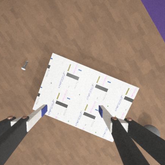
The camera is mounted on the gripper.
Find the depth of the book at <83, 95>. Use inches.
around 9.4 inches

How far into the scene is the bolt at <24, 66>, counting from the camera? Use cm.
around 25.4 centimetres

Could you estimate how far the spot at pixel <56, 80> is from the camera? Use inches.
around 9.2 inches

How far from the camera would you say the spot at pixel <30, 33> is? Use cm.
around 25.3 centimetres

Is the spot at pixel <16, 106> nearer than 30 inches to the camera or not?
yes

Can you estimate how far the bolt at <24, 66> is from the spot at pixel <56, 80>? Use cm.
around 11.3 centimetres

